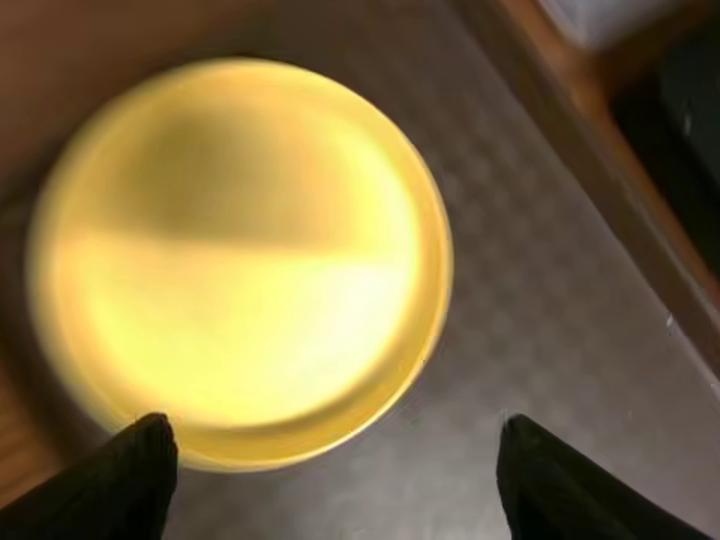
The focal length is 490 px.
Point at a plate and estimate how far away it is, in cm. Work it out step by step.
Pixel: (243, 248)
Endpoints: (48, 178), (431, 351)
Apparent size = √((431 − 48)² + (351 − 178)²) = 420 px
True size ≈ 20.8 cm
Distance = focal length × true size / apparent size = 490 × 20.8 / 420 = 24.3 cm
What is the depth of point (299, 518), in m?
0.235
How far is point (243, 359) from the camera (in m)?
0.233
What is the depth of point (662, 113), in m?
0.252
